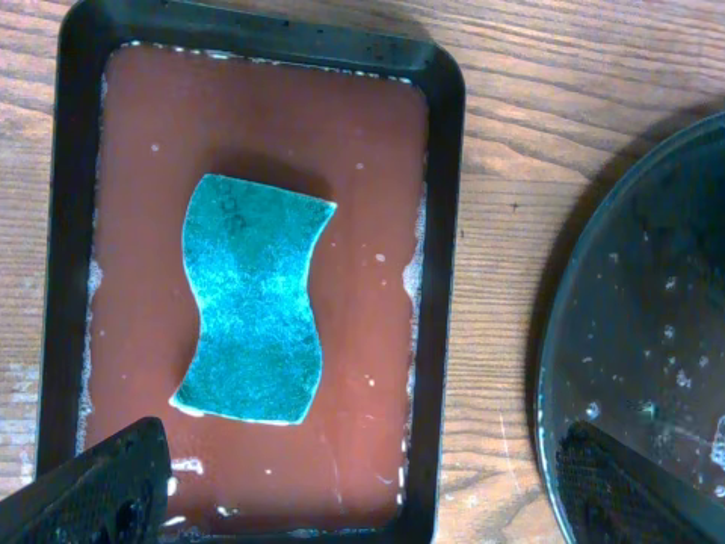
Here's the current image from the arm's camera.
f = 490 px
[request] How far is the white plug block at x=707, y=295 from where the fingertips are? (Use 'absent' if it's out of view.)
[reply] absent
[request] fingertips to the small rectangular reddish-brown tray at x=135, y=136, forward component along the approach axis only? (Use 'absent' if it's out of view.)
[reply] 0.182m
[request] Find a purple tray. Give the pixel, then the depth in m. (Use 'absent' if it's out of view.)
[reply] absent
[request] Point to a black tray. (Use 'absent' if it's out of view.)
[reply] x=633, y=302
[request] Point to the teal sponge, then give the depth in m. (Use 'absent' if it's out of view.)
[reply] x=252, y=298, 0.241m
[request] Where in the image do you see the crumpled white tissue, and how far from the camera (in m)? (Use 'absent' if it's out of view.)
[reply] absent
